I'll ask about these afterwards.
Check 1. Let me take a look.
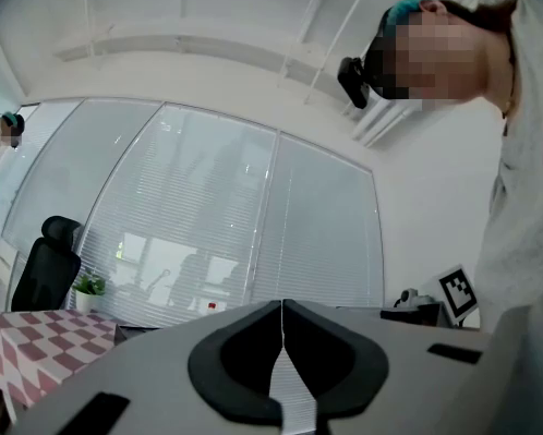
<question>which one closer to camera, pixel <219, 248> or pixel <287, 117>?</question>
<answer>pixel <219, 248></answer>
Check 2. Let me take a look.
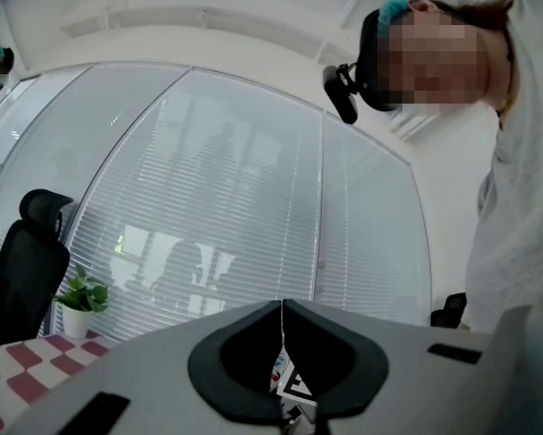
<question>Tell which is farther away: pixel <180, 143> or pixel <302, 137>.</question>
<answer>pixel <302, 137></answer>
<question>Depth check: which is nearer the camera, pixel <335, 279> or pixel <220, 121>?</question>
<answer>pixel <335, 279></answer>
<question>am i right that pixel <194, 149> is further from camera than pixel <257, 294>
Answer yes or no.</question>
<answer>yes</answer>
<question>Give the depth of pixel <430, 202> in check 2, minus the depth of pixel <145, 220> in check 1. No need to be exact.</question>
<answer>14 inches</answer>
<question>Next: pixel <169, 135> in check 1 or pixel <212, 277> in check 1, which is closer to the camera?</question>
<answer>pixel <212, 277> in check 1</answer>
